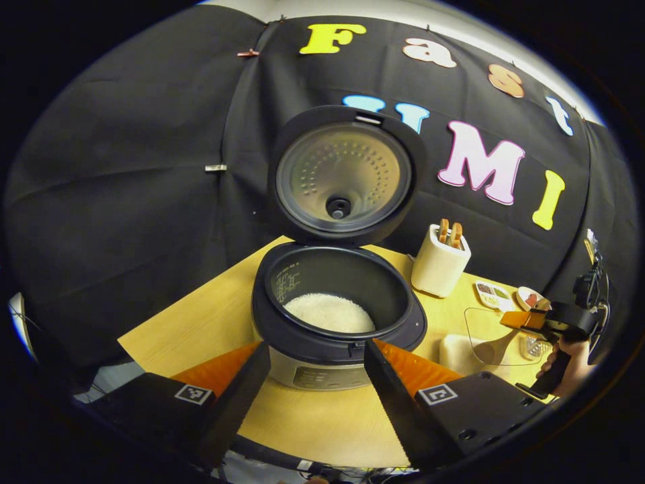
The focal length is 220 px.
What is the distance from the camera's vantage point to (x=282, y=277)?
0.338 metres

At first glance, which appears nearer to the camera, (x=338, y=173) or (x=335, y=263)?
(x=338, y=173)

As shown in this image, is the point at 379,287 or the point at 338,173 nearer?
the point at 338,173

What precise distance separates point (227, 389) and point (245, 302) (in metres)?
0.372

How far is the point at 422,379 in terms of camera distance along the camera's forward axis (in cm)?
7.8

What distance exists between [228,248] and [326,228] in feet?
2.470

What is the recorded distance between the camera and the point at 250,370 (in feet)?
0.308

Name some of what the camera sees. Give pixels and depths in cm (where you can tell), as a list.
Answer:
- clear rice container (489, 329)
- rice cooker (336, 316): 35.0 cm

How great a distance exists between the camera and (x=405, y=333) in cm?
22.2

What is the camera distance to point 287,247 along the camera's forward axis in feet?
1.168

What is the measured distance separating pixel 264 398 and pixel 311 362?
5.83 inches

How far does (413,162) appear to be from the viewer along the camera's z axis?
0.268 metres

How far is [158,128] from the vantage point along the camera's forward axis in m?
0.476

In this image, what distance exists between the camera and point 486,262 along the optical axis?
661 millimetres

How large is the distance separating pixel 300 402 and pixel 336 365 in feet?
0.456

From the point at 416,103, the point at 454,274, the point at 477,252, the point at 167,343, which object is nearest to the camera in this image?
the point at 167,343

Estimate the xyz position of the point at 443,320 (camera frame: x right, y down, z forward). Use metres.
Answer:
(0.293, 0.213, 0.429)

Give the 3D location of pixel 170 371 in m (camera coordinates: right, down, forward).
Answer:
(-0.236, 0.227, 0.209)
